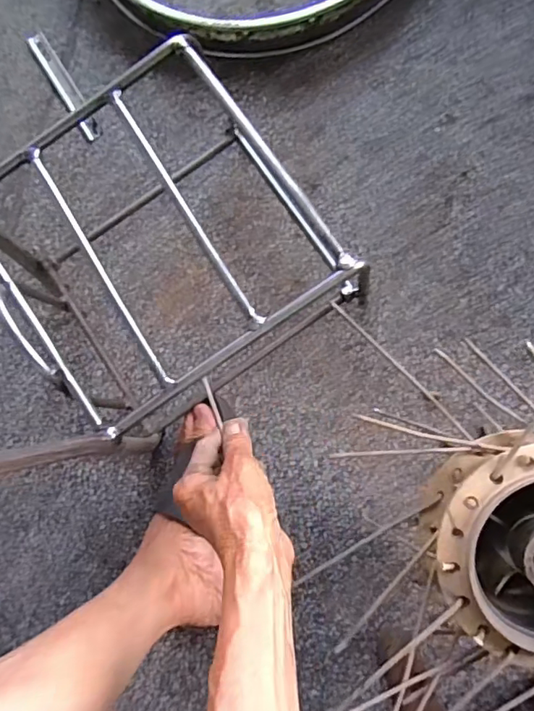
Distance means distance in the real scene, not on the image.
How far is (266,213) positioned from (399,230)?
15.6 cm

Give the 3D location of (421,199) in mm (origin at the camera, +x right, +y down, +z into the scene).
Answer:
(177, -180, 601)

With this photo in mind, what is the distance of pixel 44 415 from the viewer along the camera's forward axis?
623mm

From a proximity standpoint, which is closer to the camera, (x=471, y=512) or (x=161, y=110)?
(x=471, y=512)

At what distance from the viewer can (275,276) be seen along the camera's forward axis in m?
0.611

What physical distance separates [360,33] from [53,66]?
392 millimetres

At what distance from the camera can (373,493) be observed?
22.55 inches

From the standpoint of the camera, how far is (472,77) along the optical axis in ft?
2.001

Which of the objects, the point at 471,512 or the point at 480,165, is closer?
the point at 471,512

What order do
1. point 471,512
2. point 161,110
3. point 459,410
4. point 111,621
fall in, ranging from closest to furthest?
point 471,512, point 111,621, point 459,410, point 161,110

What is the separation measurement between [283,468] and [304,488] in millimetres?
31

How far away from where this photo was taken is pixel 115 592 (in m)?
0.437

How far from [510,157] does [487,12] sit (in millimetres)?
183

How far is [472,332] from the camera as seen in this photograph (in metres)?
0.575

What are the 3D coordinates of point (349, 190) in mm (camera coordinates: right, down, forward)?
(96, -193, 611)

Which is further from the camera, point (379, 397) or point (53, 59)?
point (53, 59)

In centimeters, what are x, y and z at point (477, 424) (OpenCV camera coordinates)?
(22.5, 7.4, 55.9)

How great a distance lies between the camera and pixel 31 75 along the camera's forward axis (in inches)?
26.78

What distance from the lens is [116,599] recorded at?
0.431 metres

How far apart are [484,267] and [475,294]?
0.032 metres

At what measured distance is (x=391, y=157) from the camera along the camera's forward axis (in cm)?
61.0

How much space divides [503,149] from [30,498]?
679 mm

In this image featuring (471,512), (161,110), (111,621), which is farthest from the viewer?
(161,110)
